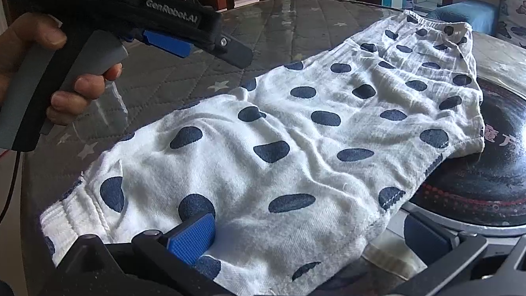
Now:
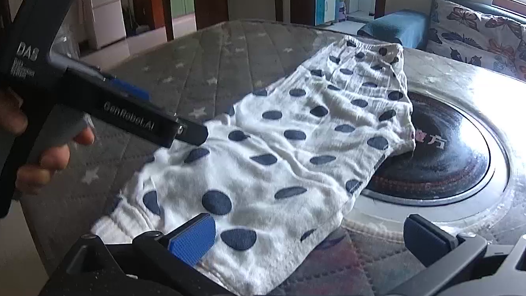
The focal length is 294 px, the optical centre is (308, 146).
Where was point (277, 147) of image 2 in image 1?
[297, 132]
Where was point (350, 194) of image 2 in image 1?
[384, 209]
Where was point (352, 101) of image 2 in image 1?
[408, 82]
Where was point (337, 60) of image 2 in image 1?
[395, 36]
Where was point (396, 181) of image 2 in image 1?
[453, 195]
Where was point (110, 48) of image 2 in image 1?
hidden
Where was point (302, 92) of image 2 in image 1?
[347, 68]
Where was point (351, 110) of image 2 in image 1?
[405, 93]
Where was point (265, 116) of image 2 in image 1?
[293, 92]
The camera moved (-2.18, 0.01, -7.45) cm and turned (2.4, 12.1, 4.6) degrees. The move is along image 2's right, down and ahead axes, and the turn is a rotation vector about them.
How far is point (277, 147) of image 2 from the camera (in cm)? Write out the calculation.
In image 1: (297, 132)
Lens distortion: small
Corrected for the turn = (297, 132) rotated by (-2.4, -12.1, -4.6) degrees = (233, 148)
Disparity in x = 233 - 277 = -44 px
Pixels from centre = 233 - 308 = -75 px
Depth = (focal length × move right - pixels from centre × move ahead) / disparity = (294 × (-2.18) - (-75) × (-7.45)) / (-44) = (-640.92 - 558.75) / (-44) = -1199.67 / (-44) = 27.3 cm
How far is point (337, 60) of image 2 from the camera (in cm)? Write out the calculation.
In image 1: (395, 36)
Lens distortion: too large to triangulate
Depth ≈ 46.4 cm
